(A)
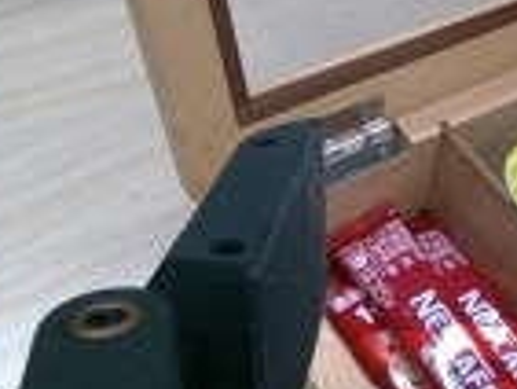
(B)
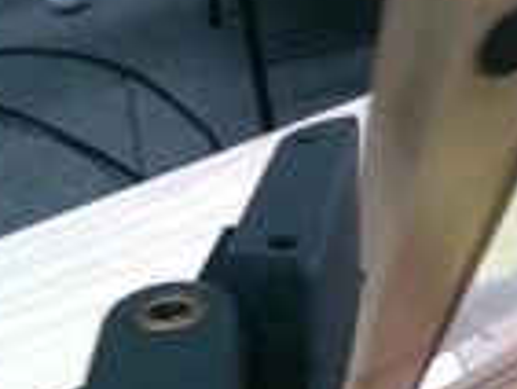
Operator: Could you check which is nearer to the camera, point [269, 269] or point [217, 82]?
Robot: That would be point [269, 269].
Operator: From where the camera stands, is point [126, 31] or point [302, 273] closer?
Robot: Point [302, 273] is nearer the lens.
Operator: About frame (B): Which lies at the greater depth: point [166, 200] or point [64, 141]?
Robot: Probably point [64, 141].
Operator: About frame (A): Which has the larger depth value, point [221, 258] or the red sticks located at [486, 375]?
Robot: The red sticks located at [486, 375] is further away.
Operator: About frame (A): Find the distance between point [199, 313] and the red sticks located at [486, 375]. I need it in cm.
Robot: Roughly 15.6 cm in a straight line.
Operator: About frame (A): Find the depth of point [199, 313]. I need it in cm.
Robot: Somewhere near 7.8 cm.
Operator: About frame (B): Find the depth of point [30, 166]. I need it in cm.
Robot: 141.8 cm, roughly.
